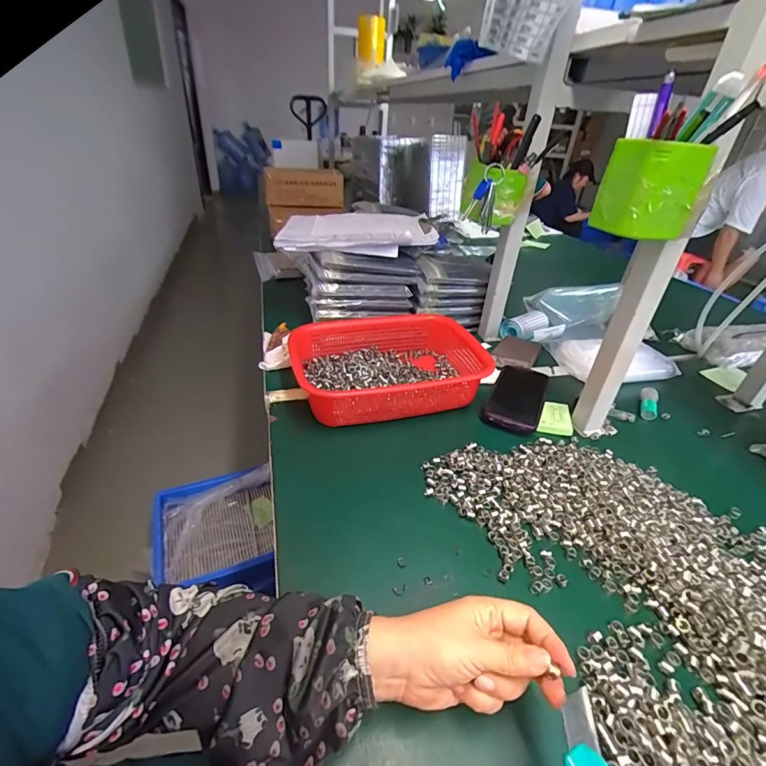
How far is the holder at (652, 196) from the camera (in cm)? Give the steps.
Opposite edges: (669, 141), (633, 240)
Physical span across the line of sight ≈ 10.4 cm
Span in the image = sqrt((669 - 633)^2 + (240 - 141)^2) = 105 px
Focal length ≈ 400 px
Distance from the camera = focal length * physical span / span in the image = 400 * 10.4 / 105 = 39.6 cm
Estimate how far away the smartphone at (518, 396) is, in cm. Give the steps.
Opposite edges: (531, 369), (511, 431)
Physical span across the line of sight ≈ 10.2 cm
Span in the image = sqrt((531 - 511)^2 + (431 - 369)^2) = 65 px
Distance from the camera = focal length * physical span / span in the image = 400 * 10.2 / 65 = 62.8 cm
